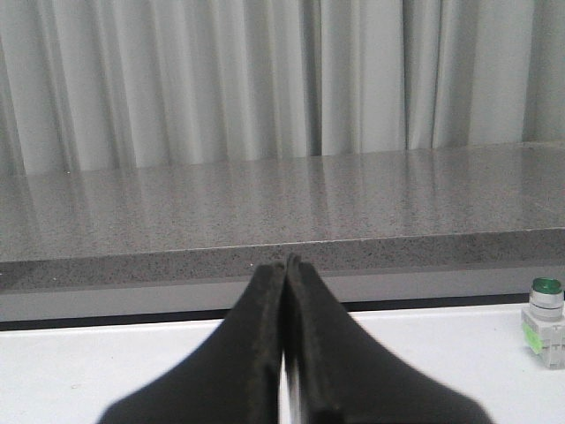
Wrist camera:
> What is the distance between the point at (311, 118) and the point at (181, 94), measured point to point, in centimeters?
About 33.6 centimeters, straight-line.
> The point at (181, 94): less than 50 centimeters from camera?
Nope.
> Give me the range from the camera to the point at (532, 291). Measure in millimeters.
Depth: 417 millimeters.
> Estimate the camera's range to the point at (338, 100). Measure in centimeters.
110.1 centimeters from the camera.
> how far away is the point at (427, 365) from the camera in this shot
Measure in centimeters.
43.2 centimeters from the camera.
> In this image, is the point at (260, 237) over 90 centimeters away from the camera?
Nope.
